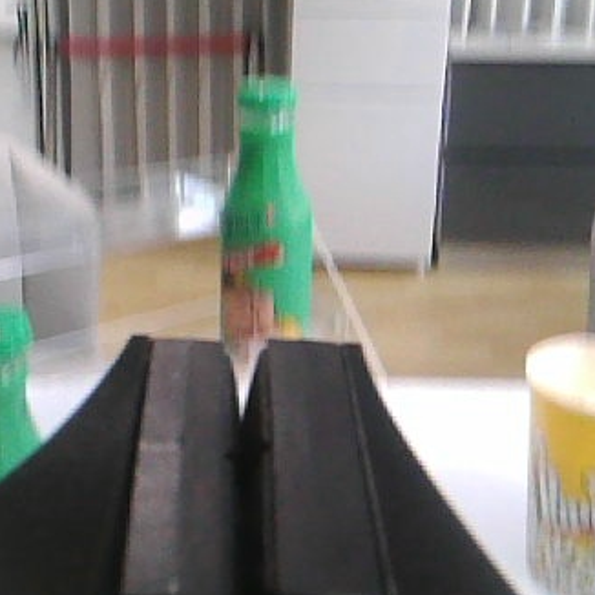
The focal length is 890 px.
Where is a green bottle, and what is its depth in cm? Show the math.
Pixel: (267, 221)
Opposite edges: (223, 215), (311, 215)
Apparent size = 311 − 223 = 88 px
Real size ≈ 6.1 cm
Distance from the camera = focal length × real size / apparent size = 890 × 6.1 / 88 = 61.7 cm
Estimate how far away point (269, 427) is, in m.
0.09
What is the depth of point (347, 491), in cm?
8.2
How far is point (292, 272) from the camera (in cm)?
61.6
